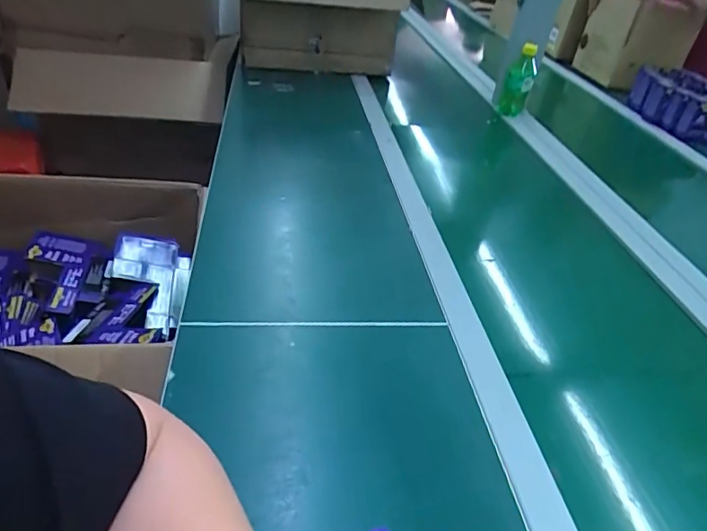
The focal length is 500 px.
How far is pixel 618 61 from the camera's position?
1.507 meters

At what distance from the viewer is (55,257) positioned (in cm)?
83.3

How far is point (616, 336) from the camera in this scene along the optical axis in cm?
154.5

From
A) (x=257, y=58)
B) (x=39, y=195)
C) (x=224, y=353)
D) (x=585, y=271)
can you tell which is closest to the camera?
(x=224, y=353)

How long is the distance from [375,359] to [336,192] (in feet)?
2.018

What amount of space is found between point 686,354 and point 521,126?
86.1 cm

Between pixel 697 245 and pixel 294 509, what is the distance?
1.548 metres

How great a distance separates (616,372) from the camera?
5.123ft

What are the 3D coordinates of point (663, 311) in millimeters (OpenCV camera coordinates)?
(899, 134, 1460)

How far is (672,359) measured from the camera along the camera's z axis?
150.4 cm

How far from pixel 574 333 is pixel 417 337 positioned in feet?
3.877

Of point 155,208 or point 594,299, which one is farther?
point 594,299

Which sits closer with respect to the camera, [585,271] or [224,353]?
[224,353]

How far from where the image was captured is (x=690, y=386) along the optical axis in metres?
1.504

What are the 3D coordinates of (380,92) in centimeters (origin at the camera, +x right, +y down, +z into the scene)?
(8.1, -51.3, 149.5)

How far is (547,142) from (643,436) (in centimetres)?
98.0

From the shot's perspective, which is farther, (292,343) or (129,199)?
(129,199)

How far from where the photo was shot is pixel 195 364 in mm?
504

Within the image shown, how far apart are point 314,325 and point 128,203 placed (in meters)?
0.527

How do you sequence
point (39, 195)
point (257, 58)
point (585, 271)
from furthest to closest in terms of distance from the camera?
point (585, 271) > point (257, 58) > point (39, 195)

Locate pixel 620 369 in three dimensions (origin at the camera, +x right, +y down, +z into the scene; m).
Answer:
(0.825, 0.323, 1.556)

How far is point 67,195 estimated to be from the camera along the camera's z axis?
84.7 cm

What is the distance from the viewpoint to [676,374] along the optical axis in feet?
4.955
